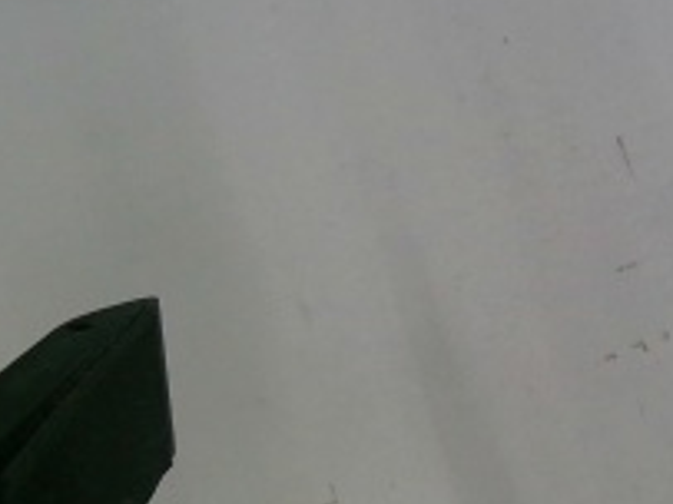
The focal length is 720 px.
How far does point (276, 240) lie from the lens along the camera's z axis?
0.257 metres

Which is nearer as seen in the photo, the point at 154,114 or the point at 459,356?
the point at 459,356

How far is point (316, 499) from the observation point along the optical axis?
241 millimetres

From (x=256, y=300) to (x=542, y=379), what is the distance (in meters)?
0.102

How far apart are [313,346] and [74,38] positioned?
0.143 meters

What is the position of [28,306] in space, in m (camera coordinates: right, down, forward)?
(-0.107, 0.020, 0.263)

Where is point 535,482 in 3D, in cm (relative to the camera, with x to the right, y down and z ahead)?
(6.7, 7.8, 23.4)

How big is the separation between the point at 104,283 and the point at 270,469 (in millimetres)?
87

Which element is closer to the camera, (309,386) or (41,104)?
(309,386)

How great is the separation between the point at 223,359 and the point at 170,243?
45mm

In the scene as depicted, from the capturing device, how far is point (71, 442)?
0.075 meters

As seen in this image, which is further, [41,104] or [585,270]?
[41,104]

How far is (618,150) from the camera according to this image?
9.77 inches

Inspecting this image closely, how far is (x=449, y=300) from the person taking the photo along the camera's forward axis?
9.71 inches

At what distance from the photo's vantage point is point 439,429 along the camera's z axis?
24.0 centimetres

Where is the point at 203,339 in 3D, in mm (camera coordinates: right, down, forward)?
(-45, 31, 254)

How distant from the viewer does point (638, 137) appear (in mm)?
248

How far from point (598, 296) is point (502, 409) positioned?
0.051 metres

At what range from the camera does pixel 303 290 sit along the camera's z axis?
0.829 ft

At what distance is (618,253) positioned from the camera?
0.242 meters

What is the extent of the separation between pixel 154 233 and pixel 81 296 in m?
0.033
